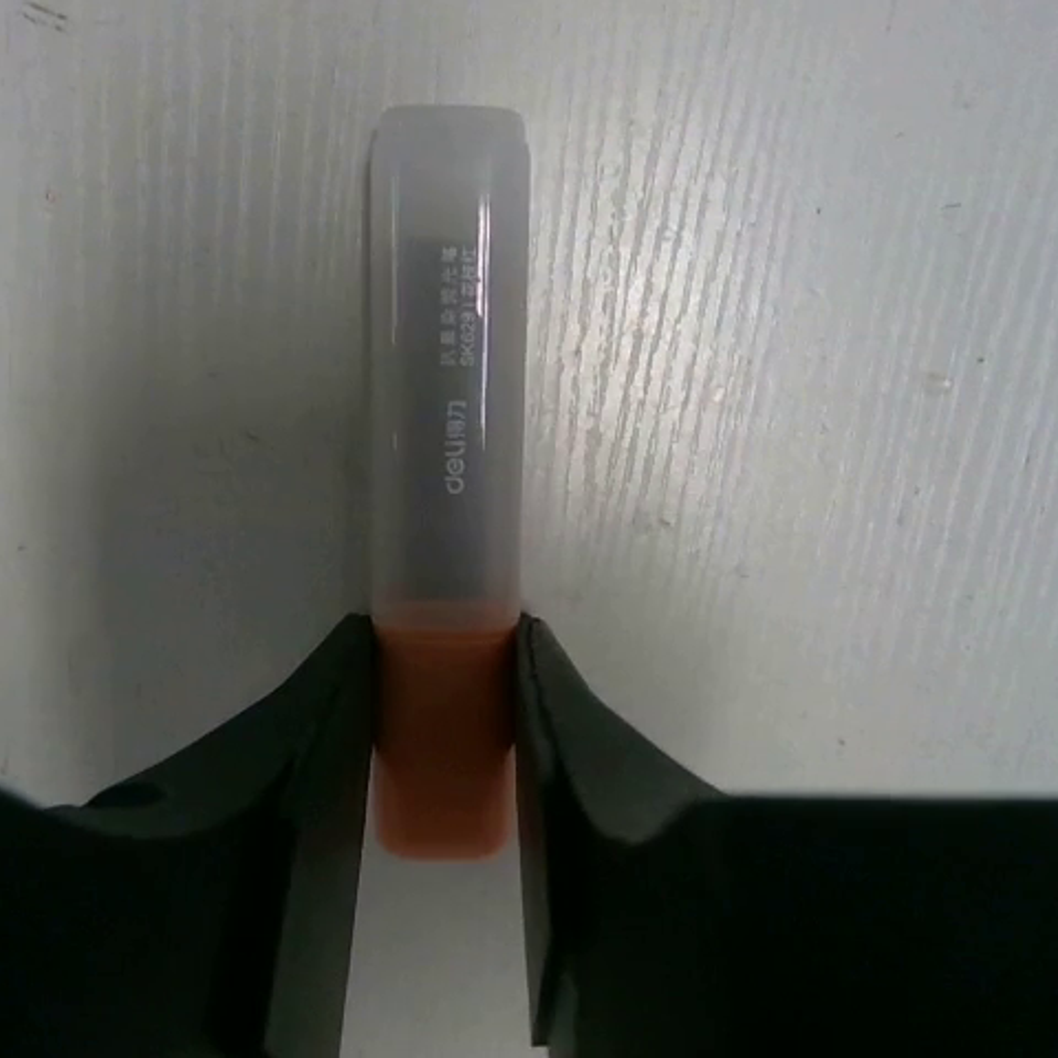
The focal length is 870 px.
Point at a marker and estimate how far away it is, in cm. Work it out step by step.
Position in the image: (448, 170)
Edges: (448, 106), (448, 856)
Size in pixels = 856 - 106 = 750 px
True size ≈ 11.7 cm
Depth = focal length · true size / size in pixels = 870 · 11.7 / 750 = 13.6 cm
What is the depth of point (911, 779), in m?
0.16
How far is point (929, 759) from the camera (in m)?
0.16
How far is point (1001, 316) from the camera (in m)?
0.14
